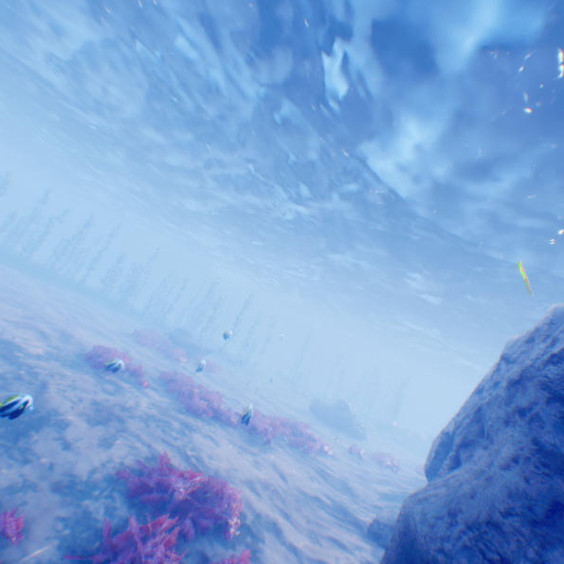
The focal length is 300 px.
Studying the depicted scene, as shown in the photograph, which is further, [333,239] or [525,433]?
[333,239]

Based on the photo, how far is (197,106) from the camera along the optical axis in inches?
610

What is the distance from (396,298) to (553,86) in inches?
874

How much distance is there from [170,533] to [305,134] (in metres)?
14.3

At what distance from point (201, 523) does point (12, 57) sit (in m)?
28.3

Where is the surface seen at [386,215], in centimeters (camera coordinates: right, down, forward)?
(588, -377, 1672)

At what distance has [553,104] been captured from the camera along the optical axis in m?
8.14

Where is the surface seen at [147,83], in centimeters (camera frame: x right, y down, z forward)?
(-697, -1033, 1560)

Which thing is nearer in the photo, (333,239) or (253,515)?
(253,515)

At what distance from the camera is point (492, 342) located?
27816 millimetres

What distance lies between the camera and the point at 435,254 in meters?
18.2

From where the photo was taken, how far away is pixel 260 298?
73.6 metres

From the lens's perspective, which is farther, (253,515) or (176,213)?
(176,213)

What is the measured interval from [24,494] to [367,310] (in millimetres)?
35676

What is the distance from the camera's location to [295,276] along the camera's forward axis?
126 ft

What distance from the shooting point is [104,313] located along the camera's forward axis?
1015 inches

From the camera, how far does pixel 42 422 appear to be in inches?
274

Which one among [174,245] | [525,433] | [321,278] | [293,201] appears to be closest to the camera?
[525,433]

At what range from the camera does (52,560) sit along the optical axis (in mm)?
4688

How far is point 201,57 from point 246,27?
3012 mm

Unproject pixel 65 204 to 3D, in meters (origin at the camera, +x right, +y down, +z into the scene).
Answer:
(-53.59, -19.24, 75.51)

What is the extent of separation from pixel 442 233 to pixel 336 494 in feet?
43.1

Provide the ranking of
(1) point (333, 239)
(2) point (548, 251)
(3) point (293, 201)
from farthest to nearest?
(1) point (333, 239) → (3) point (293, 201) → (2) point (548, 251)
